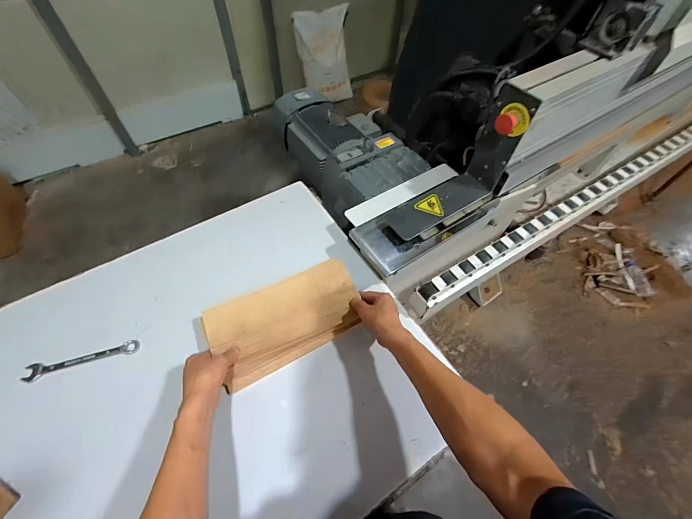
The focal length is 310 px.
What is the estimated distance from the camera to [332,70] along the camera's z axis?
8.293ft

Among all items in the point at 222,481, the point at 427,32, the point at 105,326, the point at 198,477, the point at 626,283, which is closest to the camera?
the point at 198,477

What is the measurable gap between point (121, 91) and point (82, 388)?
2207 millimetres

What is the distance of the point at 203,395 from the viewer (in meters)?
0.453

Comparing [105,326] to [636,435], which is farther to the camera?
[636,435]

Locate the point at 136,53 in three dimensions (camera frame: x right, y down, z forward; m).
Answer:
(-1.329, -1.306, 1.991)

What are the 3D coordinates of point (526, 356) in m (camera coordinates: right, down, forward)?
(0.887, 0.475, 1.543)

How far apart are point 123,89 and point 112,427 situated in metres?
2.308

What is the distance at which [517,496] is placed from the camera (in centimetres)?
30.3

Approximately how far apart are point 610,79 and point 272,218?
851 millimetres

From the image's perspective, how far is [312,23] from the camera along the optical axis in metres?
2.194

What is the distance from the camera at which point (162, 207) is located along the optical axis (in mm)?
2194

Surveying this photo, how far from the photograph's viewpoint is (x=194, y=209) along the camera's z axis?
2259 millimetres

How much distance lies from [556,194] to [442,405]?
1268mm

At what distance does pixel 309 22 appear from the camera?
2191 millimetres

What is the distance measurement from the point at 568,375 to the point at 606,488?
0.450m

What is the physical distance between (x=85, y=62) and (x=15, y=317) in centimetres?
194.6

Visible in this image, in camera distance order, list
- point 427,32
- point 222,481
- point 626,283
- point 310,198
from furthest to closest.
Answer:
point 626,283 → point 427,32 → point 310,198 → point 222,481

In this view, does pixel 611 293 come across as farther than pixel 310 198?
Yes

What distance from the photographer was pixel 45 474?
0.513 metres

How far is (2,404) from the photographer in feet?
1.839

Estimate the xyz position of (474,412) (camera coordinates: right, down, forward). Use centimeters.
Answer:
(15.5, 18.5, 37.9)

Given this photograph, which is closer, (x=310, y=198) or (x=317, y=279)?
(x=317, y=279)
